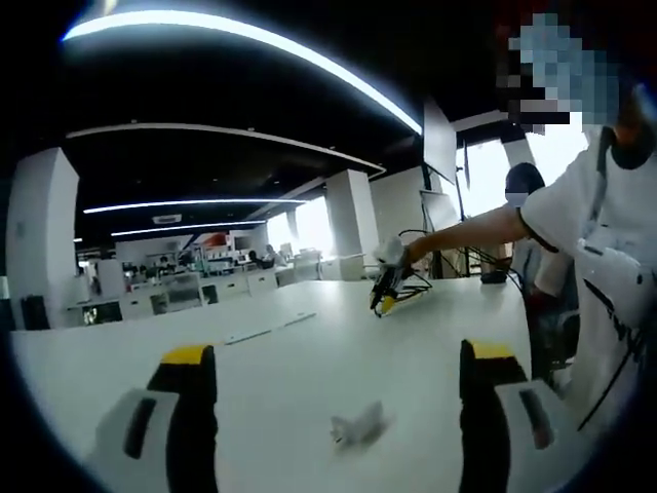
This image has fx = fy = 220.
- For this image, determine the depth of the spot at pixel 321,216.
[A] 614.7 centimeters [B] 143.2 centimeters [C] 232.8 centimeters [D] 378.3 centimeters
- A
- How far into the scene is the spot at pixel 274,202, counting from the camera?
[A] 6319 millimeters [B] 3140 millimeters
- A
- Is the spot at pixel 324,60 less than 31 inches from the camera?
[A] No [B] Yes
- A
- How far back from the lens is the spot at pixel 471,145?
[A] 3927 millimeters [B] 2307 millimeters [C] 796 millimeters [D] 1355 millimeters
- A
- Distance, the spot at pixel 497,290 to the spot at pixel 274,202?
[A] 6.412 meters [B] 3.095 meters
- A
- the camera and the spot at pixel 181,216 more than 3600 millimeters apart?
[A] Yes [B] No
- A
